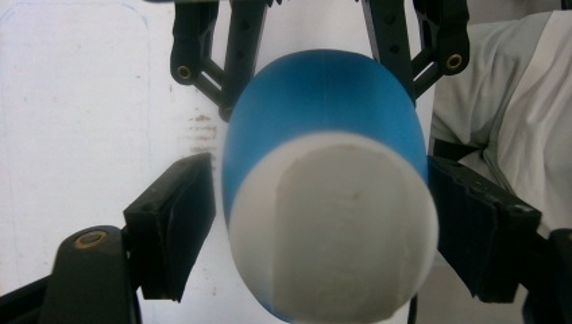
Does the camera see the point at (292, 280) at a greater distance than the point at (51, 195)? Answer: No
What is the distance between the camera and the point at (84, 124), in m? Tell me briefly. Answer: I'd say 0.330 metres.
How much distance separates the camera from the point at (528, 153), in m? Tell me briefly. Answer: Roughly 0.360 metres.
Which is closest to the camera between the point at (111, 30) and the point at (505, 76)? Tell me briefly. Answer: the point at (111, 30)
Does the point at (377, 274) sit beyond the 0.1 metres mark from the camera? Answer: No
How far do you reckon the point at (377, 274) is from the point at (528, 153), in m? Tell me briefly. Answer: My estimate is 0.411 metres.
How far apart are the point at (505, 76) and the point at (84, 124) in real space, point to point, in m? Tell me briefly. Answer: Straight line: 0.524 metres.
